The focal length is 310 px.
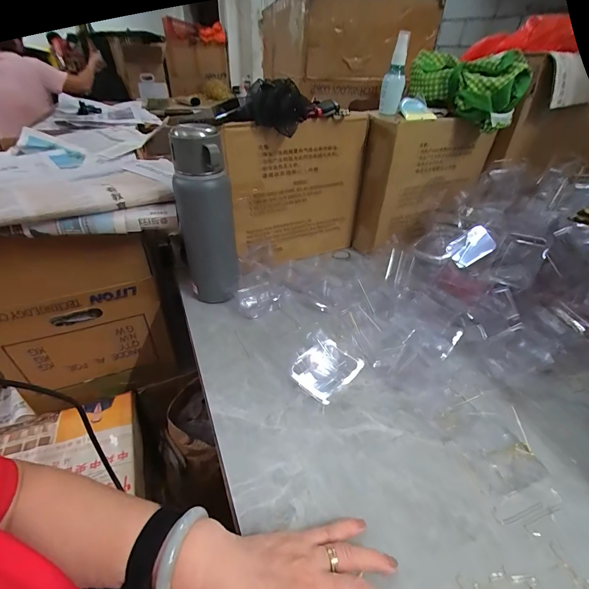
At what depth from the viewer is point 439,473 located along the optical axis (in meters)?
0.34

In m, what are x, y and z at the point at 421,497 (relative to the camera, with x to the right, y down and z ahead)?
(0.131, 0.210, 0.323)

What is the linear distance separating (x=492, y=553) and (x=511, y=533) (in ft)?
0.10

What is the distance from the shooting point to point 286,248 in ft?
2.20

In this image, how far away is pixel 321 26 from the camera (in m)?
0.62

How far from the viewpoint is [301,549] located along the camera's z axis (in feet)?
0.86

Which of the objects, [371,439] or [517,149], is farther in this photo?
[517,149]

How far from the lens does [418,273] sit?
0.54 meters

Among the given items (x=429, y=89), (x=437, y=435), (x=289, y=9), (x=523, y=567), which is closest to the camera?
(x=523, y=567)

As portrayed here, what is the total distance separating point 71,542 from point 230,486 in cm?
13.6

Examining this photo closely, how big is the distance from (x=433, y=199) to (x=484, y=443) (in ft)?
1.64

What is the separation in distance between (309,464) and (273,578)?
0.12 metres

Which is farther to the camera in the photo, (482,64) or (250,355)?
(482,64)

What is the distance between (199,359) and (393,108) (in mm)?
572

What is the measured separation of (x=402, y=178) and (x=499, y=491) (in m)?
0.51

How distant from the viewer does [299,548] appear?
26.2 centimetres

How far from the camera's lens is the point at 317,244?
0.69 metres

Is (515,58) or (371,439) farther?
(515,58)

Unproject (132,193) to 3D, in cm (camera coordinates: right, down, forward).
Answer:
(-26.0, -16.2, 50.2)

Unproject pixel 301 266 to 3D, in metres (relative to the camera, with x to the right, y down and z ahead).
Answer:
(0.015, -0.060, 0.665)

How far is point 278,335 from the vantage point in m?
0.51

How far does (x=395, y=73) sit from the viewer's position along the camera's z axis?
0.55 metres

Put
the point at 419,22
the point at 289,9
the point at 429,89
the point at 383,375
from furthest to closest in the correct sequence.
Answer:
the point at 289,9
the point at 419,22
the point at 429,89
the point at 383,375
